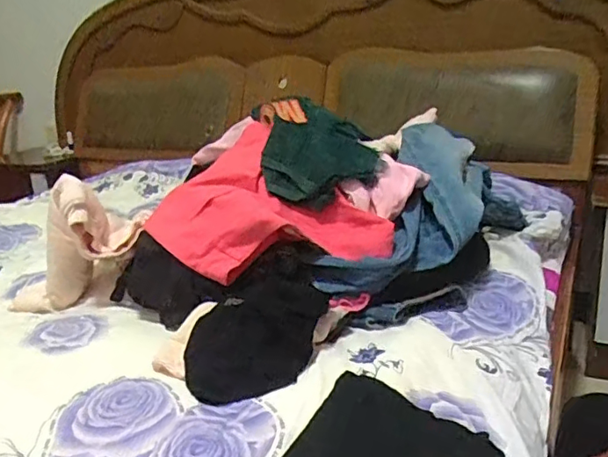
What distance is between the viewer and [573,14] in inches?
57.63

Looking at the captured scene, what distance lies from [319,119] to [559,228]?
1.949 ft

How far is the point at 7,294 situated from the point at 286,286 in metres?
0.619

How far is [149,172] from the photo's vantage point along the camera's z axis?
1.779 metres

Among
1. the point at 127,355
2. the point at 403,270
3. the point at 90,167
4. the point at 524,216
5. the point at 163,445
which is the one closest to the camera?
the point at 163,445

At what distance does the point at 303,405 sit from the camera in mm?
660

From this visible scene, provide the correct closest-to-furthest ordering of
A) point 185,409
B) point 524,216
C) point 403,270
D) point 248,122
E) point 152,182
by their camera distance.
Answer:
1. point 185,409
2. point 403,270
3. point 248,122
4. point 524,216
5. point 152,182

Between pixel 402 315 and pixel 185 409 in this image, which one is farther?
pixel 402 315

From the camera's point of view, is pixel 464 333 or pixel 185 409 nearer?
pixel 185 409

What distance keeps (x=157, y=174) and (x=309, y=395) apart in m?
1.237

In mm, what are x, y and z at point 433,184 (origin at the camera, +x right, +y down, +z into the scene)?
(229, -77, 994)

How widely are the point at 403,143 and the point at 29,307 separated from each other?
0.781m

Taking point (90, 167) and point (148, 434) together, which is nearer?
point (148, 434)

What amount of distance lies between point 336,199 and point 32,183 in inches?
77.14

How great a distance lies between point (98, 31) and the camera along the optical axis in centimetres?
229.4

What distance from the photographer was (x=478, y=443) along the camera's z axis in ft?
2.024

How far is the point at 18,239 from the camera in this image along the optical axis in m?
1.415

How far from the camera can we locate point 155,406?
0.675 meters

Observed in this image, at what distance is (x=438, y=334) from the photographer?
0.814 meters

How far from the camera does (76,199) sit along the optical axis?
905mm

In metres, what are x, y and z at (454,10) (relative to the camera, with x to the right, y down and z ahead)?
(0.439, -0.634, 1.643)

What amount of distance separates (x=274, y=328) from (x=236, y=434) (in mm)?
184

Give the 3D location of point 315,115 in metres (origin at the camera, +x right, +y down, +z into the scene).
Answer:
(0.022, -0.208, 1.039)
